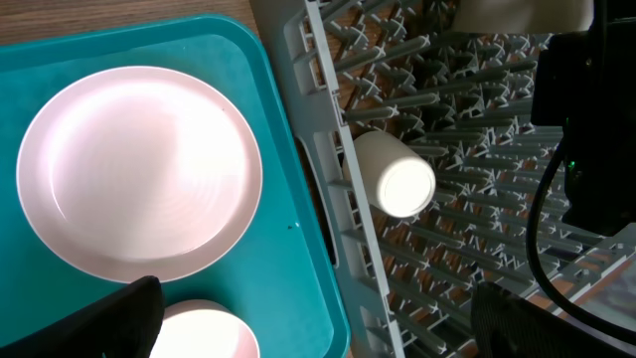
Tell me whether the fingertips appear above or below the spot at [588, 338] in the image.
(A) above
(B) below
(A)
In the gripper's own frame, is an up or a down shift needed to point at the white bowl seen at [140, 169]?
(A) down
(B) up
(A)
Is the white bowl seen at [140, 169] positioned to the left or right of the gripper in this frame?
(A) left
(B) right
(A)
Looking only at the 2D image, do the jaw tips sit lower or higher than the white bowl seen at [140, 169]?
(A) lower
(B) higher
(A)
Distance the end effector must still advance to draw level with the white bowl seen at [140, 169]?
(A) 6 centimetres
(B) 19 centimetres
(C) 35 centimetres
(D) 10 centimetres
(B)
